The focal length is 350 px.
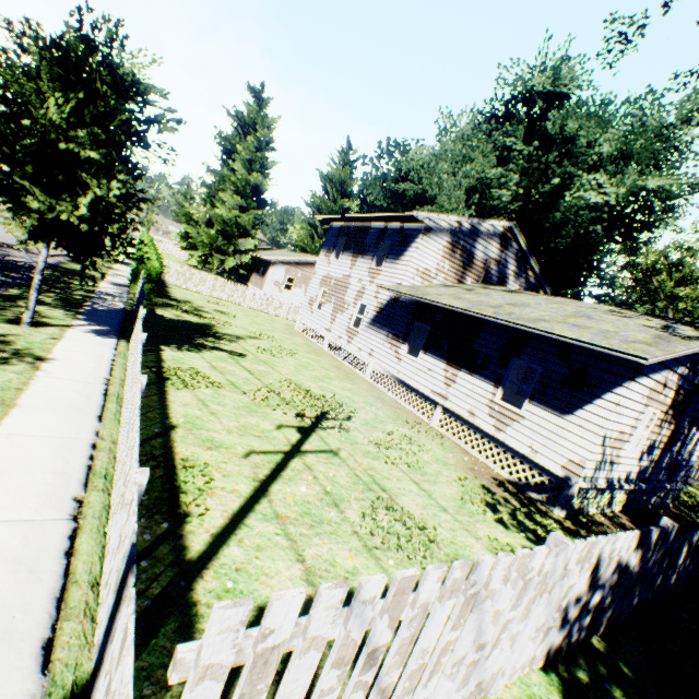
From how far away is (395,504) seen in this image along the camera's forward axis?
23.0 ft

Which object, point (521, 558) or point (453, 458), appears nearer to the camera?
point (521, 558)

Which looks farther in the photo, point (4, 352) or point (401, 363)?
point (401, 363)

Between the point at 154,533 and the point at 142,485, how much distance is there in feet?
4.77

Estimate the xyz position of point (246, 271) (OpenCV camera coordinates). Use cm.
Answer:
(-1226, -927, 4150)

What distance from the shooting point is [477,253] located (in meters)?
18.7

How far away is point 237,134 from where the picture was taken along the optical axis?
4675 centimetres

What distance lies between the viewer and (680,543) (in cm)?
629

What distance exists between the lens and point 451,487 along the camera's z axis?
8.75 m

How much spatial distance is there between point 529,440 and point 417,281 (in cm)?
942

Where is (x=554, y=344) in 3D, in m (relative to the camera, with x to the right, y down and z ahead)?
(6.12, -0.15, 10.44)

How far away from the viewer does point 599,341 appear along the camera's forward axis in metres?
8.64

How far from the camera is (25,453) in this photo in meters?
4.65

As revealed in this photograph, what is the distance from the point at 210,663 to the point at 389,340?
1536 centimetres

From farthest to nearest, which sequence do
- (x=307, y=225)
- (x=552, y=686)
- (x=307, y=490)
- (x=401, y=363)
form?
(x=307, y=225), (x=401, y=363), (x=307, y=490), (x=552, y=686)

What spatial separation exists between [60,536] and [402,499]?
561 centimetres

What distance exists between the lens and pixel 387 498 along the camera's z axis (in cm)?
710

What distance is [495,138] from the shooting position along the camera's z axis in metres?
32.0

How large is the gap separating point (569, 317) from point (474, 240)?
27.3 ft

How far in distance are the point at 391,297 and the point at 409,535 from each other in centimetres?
1265

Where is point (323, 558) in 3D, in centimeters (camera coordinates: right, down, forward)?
(-36, 293, 489)

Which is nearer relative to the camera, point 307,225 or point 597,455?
point 597,455

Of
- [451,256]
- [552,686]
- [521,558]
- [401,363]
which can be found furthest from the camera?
[451,256]
